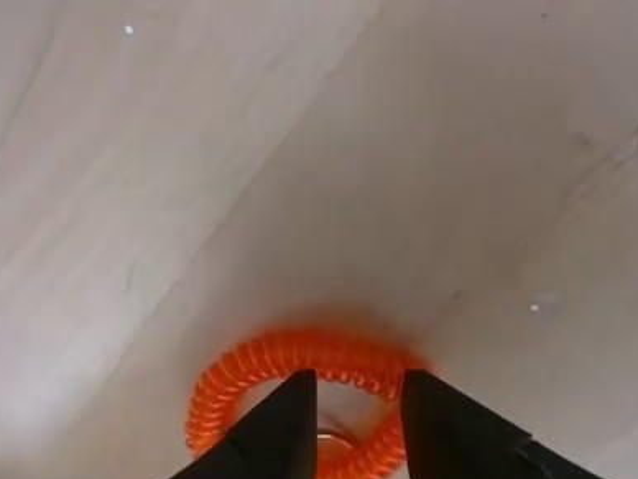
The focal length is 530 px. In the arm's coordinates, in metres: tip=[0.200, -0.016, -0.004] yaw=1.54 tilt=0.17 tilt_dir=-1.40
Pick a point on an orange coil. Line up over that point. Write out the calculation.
Orange coil: at (360, 362)
Going straight down, the gripper lands at: (360, 381)
Offset right in the image ≈ 0.000 m
Offset up in the image ≈ 0.004 m
Image right, in the arm's axes = (cos(yaw), sin(yaw)) = (cos(1.54), sin(1.54)) = (0.031, 1.000)
Image up, in the arm's axes = (-sin(yaw), cos(yaw)) = (-1.000, 0.031)
Move = offset right × image right + offset up × image up = 0.000 × (0.031, 1.000) + 0.004 × (-1.000, 0.031) = (-0.004, 0.000) m
New position = tip + move = (0.200, -0.016) + (-0.004, 0.000) = (0.196, -0.016) m
Length of the move = √((-0.004)² + 0.000²) = 0.004 m
Already lined up (within 0.02 m)? 0.004 < 0.02, so yes
